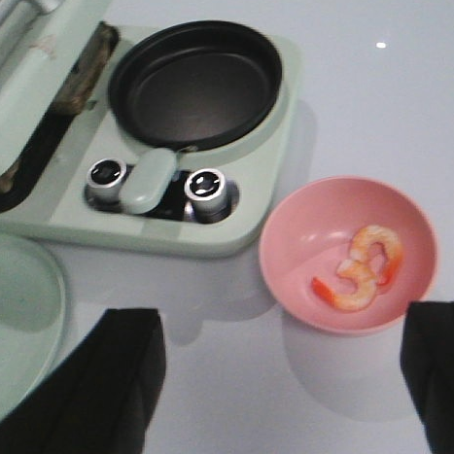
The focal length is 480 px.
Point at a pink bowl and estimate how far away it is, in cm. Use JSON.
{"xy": [307, 234], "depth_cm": 41.0}
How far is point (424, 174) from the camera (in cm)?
46.6
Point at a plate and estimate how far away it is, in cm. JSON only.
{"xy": [14, 283], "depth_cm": 42.4}
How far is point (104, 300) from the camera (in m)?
0.415
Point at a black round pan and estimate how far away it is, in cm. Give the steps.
Location: (197, 85)
Endpoints: (109, 88), (280, 82)
Apparent size = √((280 − 109)² + (88 − 82)²) = 171 px
Physical size ≈ 16.1 cm
Depth = focal length × physical size / apparent size = 480 × 16.1 / 171 = 45.2 cm
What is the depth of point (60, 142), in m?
0.443
